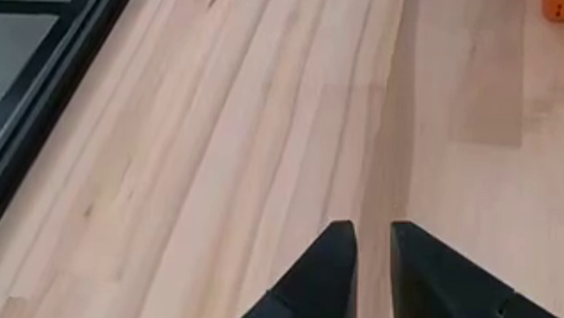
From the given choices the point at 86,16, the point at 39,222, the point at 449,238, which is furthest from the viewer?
the point at 86,16

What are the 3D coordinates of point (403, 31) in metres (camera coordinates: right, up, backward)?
(0.093, 0.098, -0.433)

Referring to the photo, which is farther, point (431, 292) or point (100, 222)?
point (100, 222)

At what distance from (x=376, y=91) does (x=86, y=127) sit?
22.1 centimetres

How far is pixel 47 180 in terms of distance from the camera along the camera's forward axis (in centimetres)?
42.4

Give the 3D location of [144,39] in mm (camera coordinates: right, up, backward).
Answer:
(-115, 100, -491)

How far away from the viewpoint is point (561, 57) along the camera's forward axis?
0.39 metres

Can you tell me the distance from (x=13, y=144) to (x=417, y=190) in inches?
11.47

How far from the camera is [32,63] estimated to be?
6.555 ft

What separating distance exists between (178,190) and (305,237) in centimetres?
9.7

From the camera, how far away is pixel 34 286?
374 millimetres

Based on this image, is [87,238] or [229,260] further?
[87,238]

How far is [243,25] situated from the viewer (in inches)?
18.70

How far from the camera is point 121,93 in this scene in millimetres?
459

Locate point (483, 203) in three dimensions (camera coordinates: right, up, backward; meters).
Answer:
(0.121, -0.027, -0.337)

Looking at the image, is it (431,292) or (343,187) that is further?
(343,187)

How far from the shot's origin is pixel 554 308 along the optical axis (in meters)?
0.29

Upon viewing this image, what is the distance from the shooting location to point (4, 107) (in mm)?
1901

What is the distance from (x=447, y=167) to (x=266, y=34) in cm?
19.0

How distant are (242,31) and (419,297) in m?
0.41

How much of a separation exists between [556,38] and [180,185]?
28.4cm

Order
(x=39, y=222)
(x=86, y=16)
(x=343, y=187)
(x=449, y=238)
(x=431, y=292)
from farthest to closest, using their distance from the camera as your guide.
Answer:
1. (x=86, y=16)
2. (x=39, y=222)
3. (x=343, y=187)
4. (x=449, y=238)
5. (x=431, y=292)

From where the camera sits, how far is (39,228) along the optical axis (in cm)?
40.0
